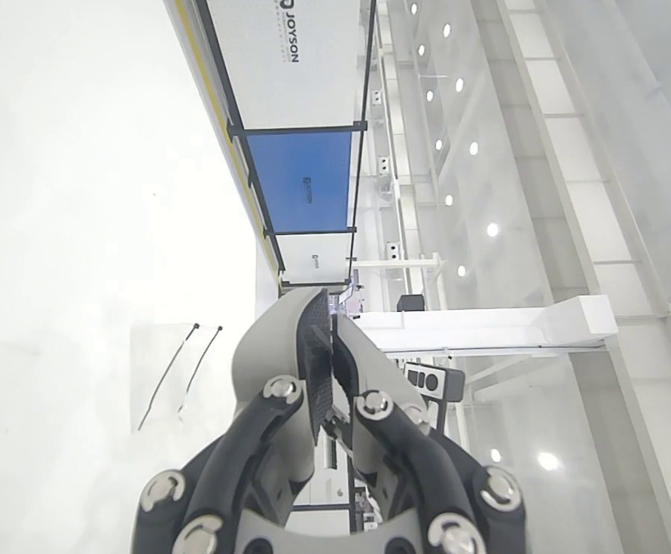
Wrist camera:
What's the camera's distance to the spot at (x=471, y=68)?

~4.9 meters.

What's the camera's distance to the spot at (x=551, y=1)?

~3.7 meters.

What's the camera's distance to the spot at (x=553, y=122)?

~3.4 meters.

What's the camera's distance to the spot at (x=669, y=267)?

~2.6 meters.

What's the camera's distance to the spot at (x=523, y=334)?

~3.0 meters.

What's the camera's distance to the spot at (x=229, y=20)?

~1.9 meters.

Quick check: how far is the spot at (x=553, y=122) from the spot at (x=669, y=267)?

~1.6 meters.

